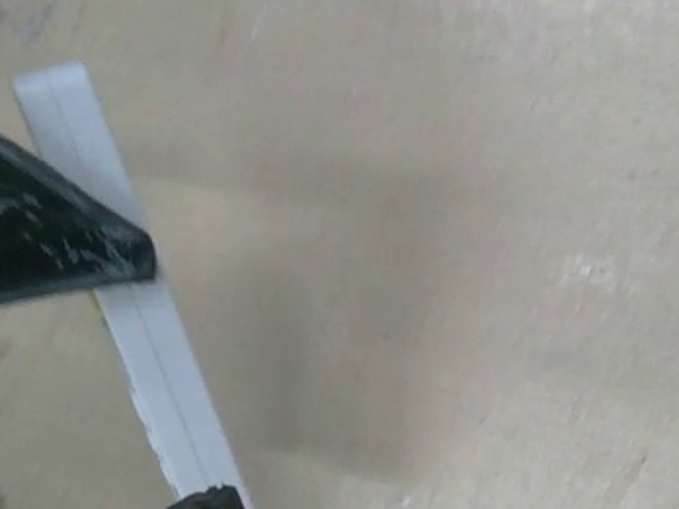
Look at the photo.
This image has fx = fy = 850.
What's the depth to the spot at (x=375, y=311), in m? 0.317 m
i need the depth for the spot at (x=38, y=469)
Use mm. 417 mm
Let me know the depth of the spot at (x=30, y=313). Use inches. 16.9 in
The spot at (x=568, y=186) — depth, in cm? 27.8 cm
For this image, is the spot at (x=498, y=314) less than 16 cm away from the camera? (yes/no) no
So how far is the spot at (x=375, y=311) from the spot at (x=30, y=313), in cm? 19.4 cm
